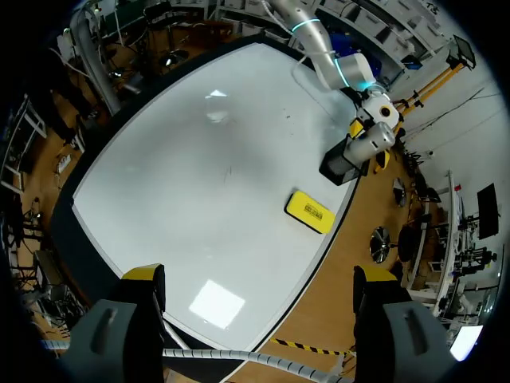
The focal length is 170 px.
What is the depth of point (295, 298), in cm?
31.2
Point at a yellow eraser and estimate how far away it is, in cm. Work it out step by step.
Position in the image: (307, 211)
Endpoints: (304, 223), (317, 202)
Size in the image = √((317 - 304)² + (223 - 202)²) = 25 px
Physical size ≈ 5.2 cm
Depth = focal length × physical size / size in the image = 170 × 5.2 / 25 = 35.4 cm
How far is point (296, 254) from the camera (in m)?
0.335
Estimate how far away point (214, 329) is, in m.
0.259
